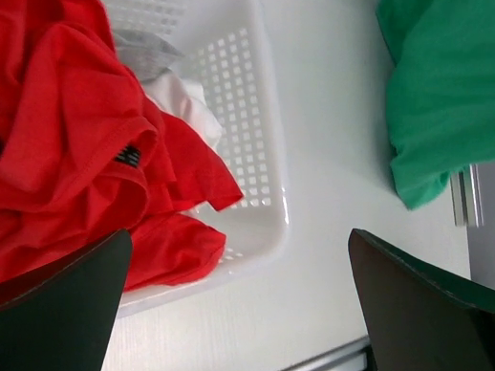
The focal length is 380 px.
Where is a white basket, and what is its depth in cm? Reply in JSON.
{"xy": [193, 2], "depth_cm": 35.4}
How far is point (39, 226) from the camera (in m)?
0.207
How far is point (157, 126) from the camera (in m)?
0.257
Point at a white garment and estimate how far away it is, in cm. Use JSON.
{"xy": [180, 98], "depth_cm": 29.8}
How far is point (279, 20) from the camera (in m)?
0.490
